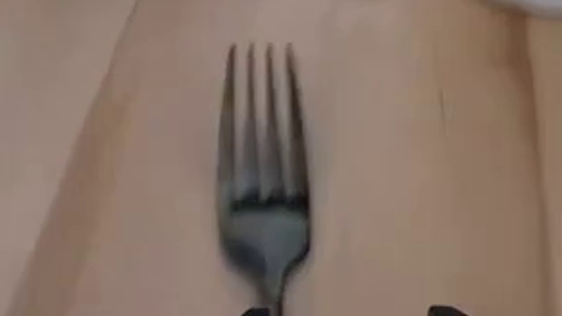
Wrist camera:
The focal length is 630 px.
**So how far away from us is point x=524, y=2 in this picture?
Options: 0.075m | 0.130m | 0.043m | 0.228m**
0.228m

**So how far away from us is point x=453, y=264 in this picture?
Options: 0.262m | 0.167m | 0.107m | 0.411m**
0.167m

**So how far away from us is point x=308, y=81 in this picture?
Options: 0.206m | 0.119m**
0.206m

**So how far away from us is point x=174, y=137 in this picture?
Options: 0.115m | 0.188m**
0.188m

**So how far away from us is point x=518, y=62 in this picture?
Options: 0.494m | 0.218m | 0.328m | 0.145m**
0.218m

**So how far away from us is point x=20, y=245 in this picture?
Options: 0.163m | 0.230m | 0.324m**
0.163m

